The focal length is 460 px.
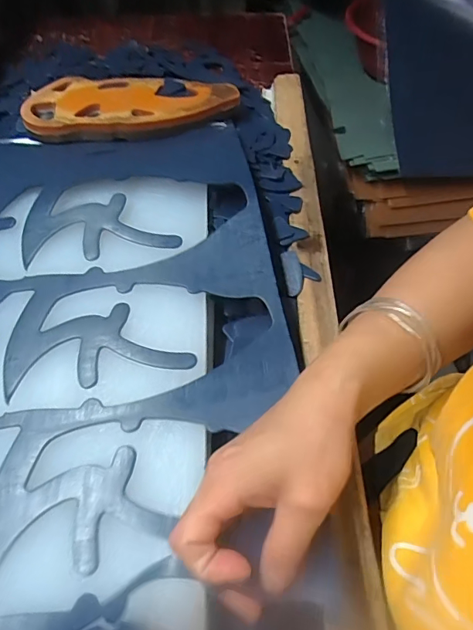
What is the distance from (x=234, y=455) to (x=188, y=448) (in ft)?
0.235

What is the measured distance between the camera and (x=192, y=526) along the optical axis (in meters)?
0.218

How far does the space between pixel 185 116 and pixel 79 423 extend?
0.350 m

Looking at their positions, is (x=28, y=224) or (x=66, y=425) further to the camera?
(x=28, y=224)

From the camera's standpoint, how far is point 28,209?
16.37 inches

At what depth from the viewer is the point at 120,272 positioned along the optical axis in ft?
1.247

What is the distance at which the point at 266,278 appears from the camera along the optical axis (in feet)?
1.205

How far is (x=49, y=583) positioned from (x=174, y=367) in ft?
0.478

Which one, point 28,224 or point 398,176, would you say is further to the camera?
point 398,176

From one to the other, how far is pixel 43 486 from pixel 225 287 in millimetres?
190

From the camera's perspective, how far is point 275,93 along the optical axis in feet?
1.958

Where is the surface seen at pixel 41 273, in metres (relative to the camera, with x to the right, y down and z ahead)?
(-0.161, -0.034, 0.378)

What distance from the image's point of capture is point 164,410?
30.8 cm

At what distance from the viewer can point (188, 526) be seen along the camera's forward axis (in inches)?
8.61

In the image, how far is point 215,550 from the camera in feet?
0.724

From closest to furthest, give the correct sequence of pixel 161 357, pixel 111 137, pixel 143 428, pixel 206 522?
pixel 206 522 → pixel 143 428 → pixel 161 357 → pixel 111 137

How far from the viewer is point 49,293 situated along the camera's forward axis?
0.368 m

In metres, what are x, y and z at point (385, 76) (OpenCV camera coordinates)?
(0.316, -0.507, 0.978)

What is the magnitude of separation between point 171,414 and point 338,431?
120 millimetres

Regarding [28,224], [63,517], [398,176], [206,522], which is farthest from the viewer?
[398,176]

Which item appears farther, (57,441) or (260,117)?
(260,117)

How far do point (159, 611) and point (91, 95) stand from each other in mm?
511

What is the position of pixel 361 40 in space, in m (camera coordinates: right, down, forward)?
(0.286, -0.629, 1.053)
